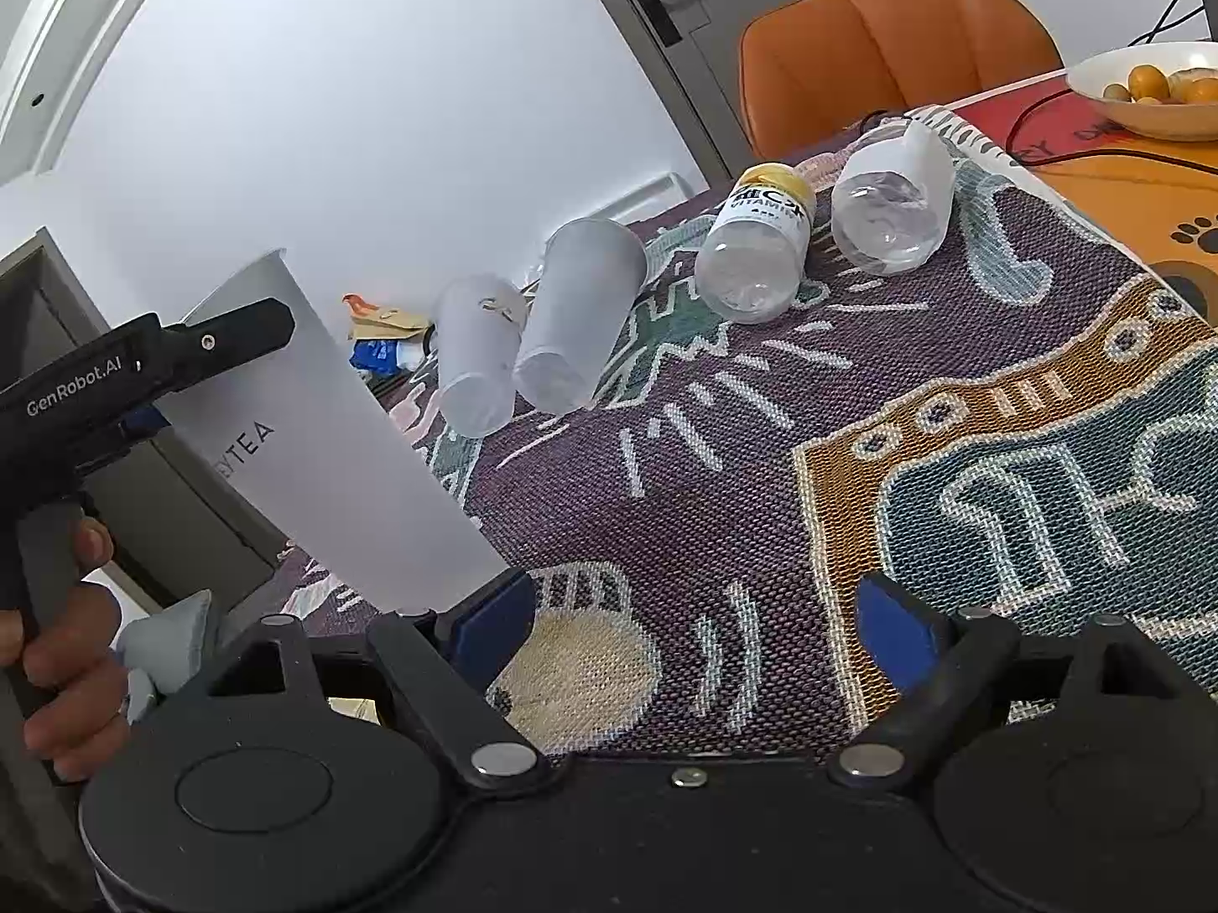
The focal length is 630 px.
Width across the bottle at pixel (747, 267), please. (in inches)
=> I'd say 2.2 inches.
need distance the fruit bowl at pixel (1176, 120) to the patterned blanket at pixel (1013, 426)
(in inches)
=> Approximately 11.6 inches.
